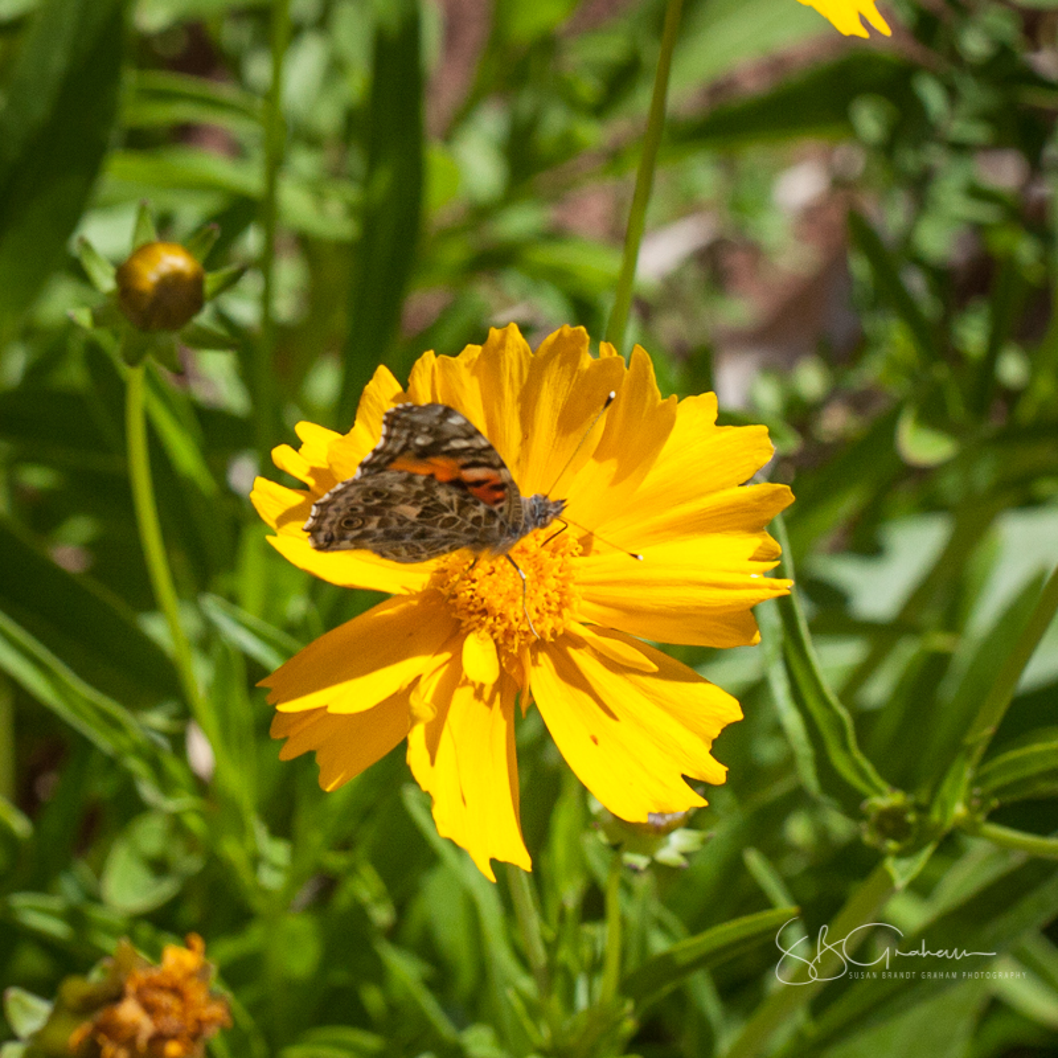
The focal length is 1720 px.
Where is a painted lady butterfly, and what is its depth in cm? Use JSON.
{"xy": [429, 492], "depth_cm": 19.2}
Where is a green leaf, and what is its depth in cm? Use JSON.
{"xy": [823, 705], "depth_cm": 20.5}
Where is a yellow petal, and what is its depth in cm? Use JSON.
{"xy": [632, 724], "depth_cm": 19.6}
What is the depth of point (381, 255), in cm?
28.6
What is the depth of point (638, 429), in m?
0.197
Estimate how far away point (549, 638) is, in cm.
20.0
